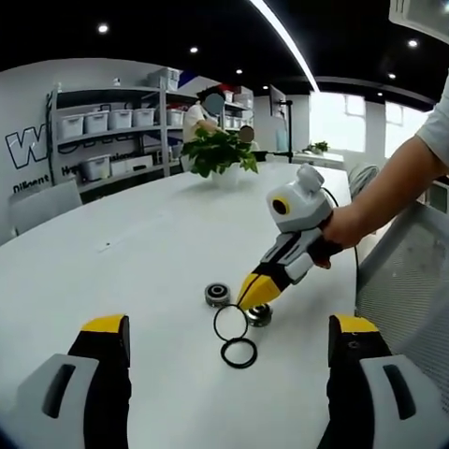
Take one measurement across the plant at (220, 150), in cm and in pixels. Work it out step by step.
True size ≈ 31.0 cm
Opposite edges: (183, 154), (250, 148)
Size in pixels = √((250 - 183)² + (154 - 148)²) = 67 px
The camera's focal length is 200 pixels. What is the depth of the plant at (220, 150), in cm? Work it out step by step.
Depth = focal length × true size / size in pixels = 200 × 31.0 / 67 = 92.5 cm
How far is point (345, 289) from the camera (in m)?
0.31
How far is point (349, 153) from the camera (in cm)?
463.3
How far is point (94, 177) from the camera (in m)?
1.80
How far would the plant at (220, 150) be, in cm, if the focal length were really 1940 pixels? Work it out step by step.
Depth = focal length × true size / size in pixels = 1940 × 31.0 / 67 = 897.6 cm
